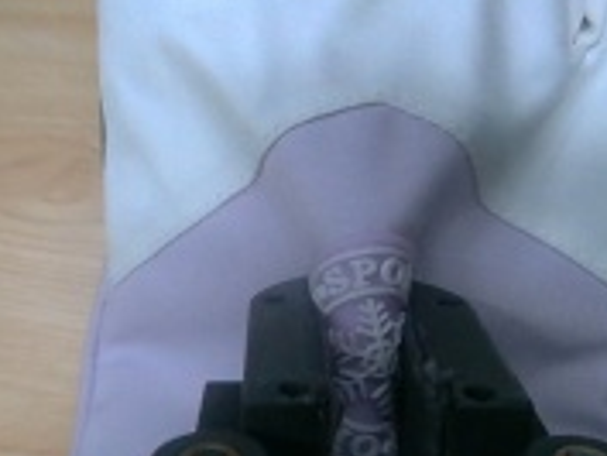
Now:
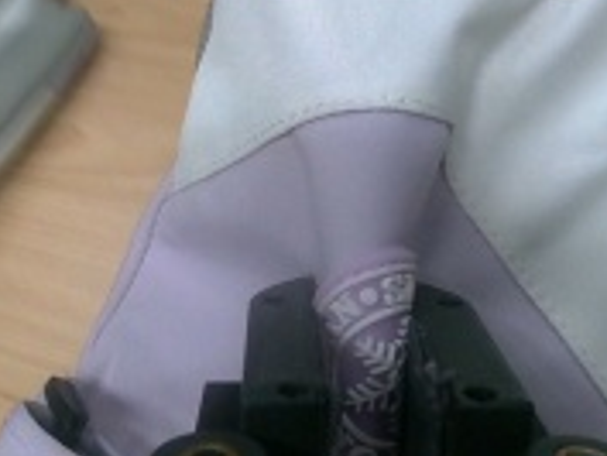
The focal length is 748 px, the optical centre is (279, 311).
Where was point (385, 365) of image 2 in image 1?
moved
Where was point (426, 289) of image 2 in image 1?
moved
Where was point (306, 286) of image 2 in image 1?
moved
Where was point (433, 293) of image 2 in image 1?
moved
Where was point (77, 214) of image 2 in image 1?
out of view
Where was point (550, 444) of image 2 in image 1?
on the gripper
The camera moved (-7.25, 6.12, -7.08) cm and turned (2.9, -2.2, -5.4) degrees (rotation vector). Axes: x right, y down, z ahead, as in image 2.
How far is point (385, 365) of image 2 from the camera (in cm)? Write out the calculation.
Same point in image 1: it moved, so can't triangulate
Depth by eye ≈ 9.3 cm
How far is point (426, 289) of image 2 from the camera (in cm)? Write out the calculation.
Same point in image 1: it moved, so can't triangulate
Depth by eye ≈ 10.5 cm
